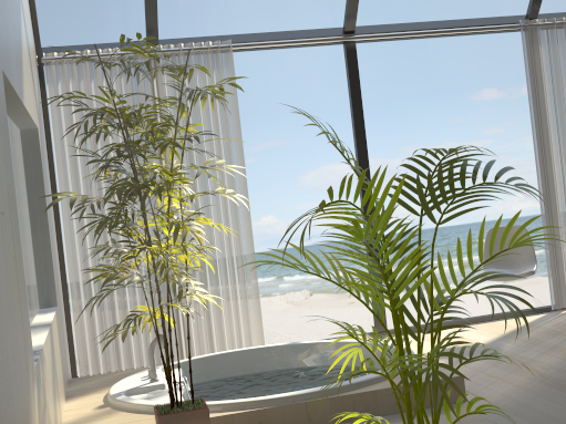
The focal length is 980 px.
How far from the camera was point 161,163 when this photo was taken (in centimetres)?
634

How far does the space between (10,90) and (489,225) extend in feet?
46.5

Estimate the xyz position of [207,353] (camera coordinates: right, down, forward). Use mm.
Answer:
(-485, 920, 6448)

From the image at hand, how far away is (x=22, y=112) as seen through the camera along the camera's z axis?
453 cm

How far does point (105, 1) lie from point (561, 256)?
1139 cm

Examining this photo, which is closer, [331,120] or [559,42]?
[559,42]

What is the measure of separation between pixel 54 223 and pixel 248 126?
10.8m

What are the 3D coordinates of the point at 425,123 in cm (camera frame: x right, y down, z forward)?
(252, -156, 1712)

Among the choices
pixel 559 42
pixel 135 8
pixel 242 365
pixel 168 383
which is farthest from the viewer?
pixel 135 8

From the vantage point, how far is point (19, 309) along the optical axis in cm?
287

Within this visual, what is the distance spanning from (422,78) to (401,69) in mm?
403

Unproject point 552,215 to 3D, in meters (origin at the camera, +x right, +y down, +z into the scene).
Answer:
(1.93, 0.02, 6.91)

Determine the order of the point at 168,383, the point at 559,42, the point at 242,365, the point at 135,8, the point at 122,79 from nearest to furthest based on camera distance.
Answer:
the point at 168,383 → the point at 242,365 → the point at 122,79 → the point at 559,42 → the point at 135,8

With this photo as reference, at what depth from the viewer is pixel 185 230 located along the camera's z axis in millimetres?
3687

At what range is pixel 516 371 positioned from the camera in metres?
5.10

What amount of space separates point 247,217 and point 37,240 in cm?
177

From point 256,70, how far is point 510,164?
15.5ft

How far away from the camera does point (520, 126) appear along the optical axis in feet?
55.8

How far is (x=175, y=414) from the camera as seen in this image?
3.83 m

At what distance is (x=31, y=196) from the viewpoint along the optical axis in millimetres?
4936

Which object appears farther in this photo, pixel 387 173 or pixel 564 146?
pixel 387 173

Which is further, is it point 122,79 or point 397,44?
point 397,44

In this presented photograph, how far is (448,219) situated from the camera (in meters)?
2.93
